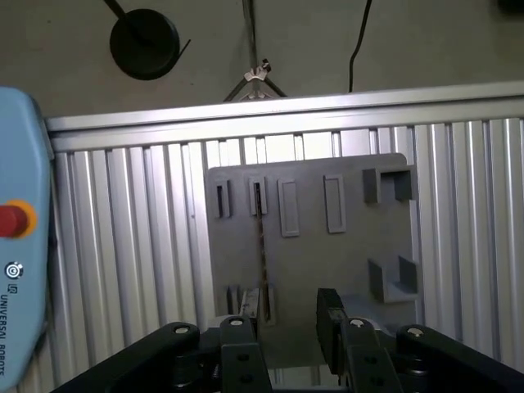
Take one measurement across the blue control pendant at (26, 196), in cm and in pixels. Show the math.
Physical size ≈ 26.5 cm
Edges: (26, 94), (26, 366)
Apparent size = 366 - 94 = 272 px
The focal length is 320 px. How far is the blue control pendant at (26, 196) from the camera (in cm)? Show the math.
Depth = focal length * physical size / apparent size = 320 * 26.5 / 272 = 31.2 cm
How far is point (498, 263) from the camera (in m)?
0.342
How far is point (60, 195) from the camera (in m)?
0.336
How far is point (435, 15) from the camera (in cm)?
110.0
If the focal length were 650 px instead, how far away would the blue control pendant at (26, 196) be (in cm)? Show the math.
Depth = focal length * physical size / apparent size = 650 * 26.5 / 272 = 63.3 cm
